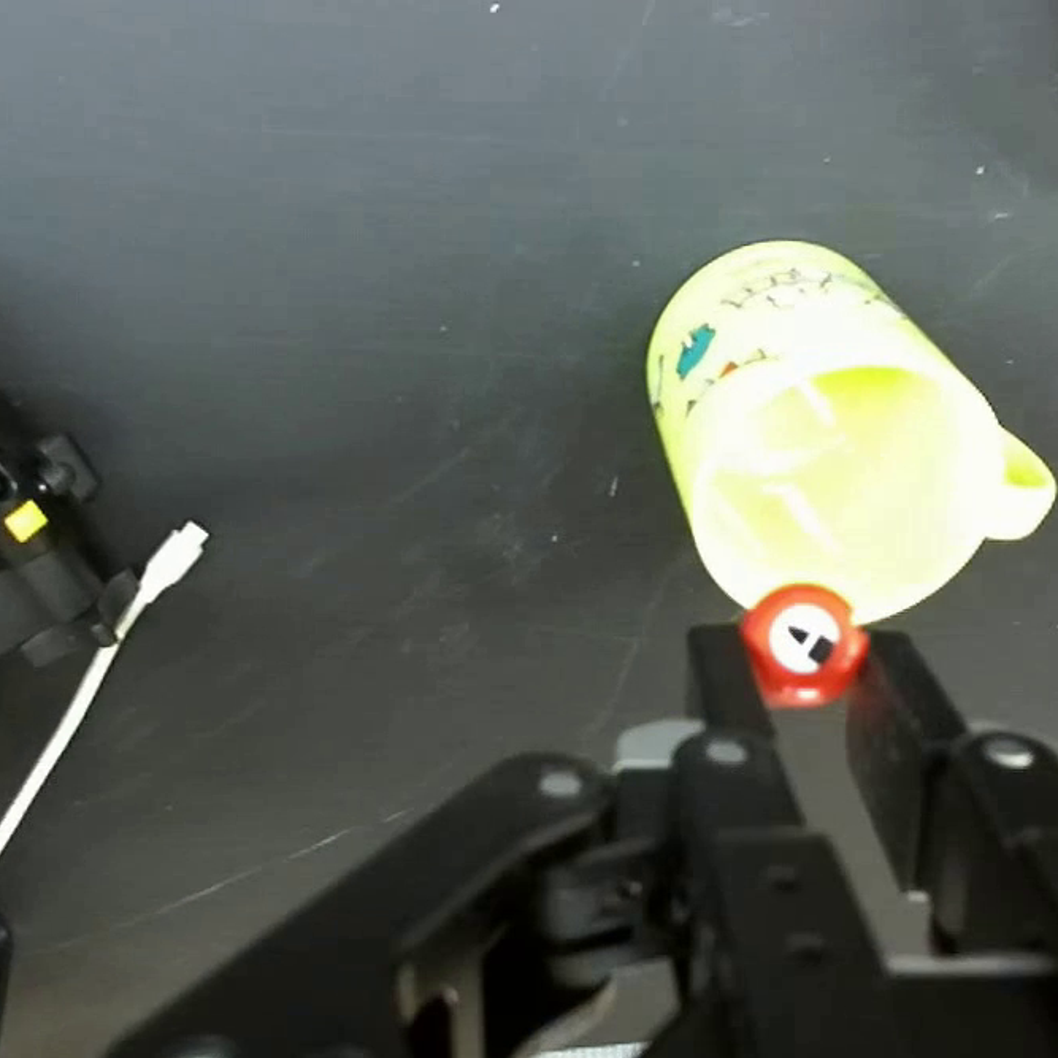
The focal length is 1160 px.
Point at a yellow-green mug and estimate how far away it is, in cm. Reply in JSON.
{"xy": [849, 465], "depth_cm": 38.1}
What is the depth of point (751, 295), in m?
0.341
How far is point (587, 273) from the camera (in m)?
0.374
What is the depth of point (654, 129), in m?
0.351
